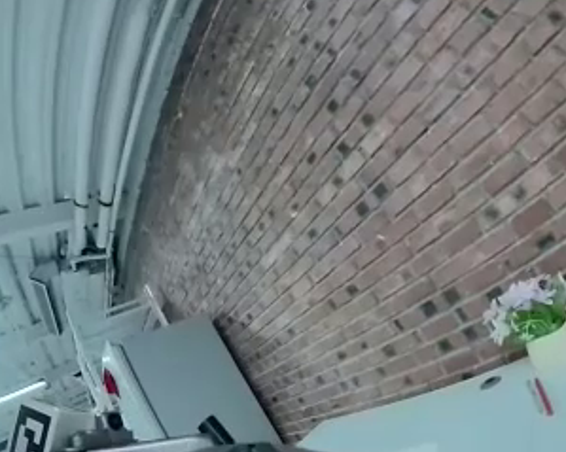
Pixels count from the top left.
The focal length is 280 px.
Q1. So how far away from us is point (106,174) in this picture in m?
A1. 1.58

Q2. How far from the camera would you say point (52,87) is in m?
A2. 1.35

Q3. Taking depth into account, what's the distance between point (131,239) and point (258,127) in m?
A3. 1.61

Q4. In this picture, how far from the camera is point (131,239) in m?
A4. 2.16

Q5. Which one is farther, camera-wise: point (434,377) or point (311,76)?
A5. point (311,76)

